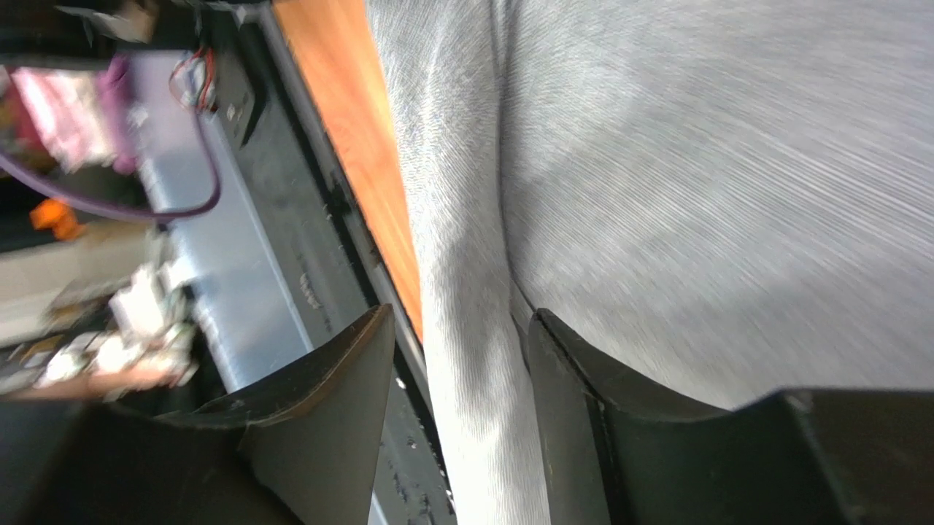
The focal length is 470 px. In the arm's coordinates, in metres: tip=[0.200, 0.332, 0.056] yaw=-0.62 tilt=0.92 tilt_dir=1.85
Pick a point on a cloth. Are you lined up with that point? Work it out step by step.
Cloth: at (666, 150)
Spot straight below the gripper: (538, 279)
Gap right in the image ≈ 0.043 m
Gap up in the image ≈ 0.052 m
Image right, in the arm's axes = (cos(yaw), sin(yaw)) = (cos(-0.62), sin(-0.62)) = (0.814, -0.581)
Image up, in the arm's axes = (-sin(yaw), cos(yaw)) = (0.581, 0.814)
Move = gap right × image right + gap up × image up = 0.043 × (0.814, -0.581) + 0.052 × (0.581, 0.814) = (0.065, 0.017) m
New position = tip + move = (0.200, 0.332) + (0.065, 0.017) = (0.265, 0.349) m
Distance to move = √(0.065² + 0.017²) = 0.067 m
Lined up (within 0.02 m)? 0.067 ≥ 0.02, so no
